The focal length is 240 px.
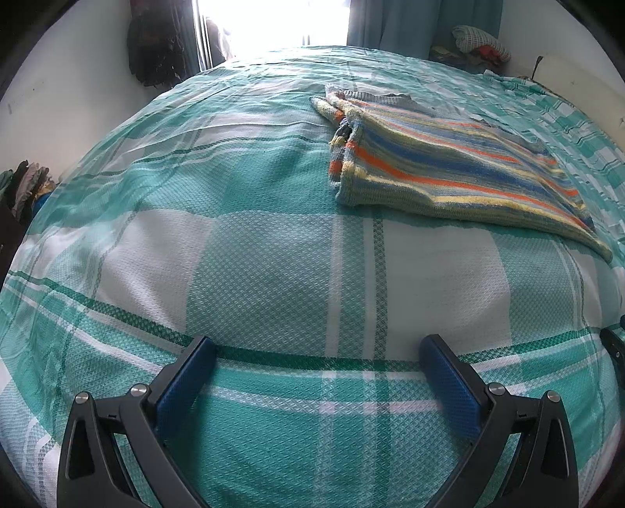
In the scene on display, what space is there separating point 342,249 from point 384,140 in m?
0.093

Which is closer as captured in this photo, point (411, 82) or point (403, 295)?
point (403, 295)

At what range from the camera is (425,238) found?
12.0cm

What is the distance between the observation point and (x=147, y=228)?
127 mm

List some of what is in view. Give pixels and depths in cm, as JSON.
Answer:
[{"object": "small striped knit sweater", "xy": [449, 168], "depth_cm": 15.5}]

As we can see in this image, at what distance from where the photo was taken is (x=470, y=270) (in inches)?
4.26

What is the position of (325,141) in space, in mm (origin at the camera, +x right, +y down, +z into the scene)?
(9, -105, 183)

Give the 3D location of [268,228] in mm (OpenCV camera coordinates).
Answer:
(-24, -19, 120)

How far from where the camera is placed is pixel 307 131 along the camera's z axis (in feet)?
0.642

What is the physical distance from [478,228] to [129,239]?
22.4cm

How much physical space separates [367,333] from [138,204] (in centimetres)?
18.5

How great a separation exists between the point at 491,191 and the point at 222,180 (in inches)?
8.11

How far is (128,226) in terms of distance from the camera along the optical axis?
13.1cm

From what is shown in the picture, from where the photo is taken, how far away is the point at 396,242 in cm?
11.8

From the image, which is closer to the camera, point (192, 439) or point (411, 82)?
point (192, 439)

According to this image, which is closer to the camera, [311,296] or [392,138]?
[311,296]

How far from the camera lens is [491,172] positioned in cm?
16.3

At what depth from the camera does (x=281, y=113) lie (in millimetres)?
227
